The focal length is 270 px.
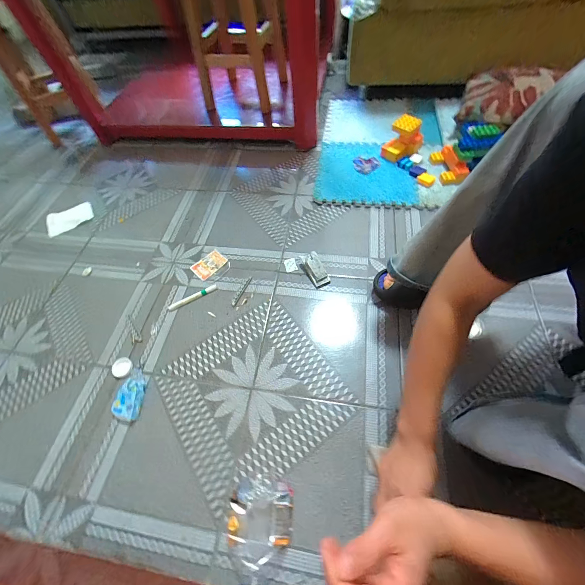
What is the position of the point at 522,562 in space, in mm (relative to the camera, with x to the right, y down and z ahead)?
(199, 234, 236)

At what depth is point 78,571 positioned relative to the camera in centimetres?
42.7

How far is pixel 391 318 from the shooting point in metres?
0.634

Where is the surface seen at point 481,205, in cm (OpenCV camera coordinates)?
(27.1, -12.6, 39.2)

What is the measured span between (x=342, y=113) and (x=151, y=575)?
1.393m

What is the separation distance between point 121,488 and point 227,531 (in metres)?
0.211

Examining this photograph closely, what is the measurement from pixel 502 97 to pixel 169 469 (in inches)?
50.19

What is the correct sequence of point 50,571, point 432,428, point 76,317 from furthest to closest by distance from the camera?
point 76,317 → point 50,571 → point 432,428

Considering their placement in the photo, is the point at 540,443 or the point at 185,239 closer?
the point at 540,443

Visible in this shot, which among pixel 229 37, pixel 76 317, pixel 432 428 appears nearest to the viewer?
pixel 432 428

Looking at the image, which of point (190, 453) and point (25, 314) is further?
point (25, 314)

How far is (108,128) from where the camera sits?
99.3 cm

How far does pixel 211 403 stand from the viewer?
0.563 meters

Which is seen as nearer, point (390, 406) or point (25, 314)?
point (390, 406)

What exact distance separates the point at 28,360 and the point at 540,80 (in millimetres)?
1532

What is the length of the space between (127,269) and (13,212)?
0.512 meters

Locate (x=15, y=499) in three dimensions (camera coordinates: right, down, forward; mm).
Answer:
(-498, 372, 490)

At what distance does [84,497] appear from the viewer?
49.0cm

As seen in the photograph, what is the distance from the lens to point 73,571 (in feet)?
1.404

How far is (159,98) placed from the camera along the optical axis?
51.49 inches

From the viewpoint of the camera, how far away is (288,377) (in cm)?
58.1

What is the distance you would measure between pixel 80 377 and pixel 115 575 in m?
0.367

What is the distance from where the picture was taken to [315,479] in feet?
1.581
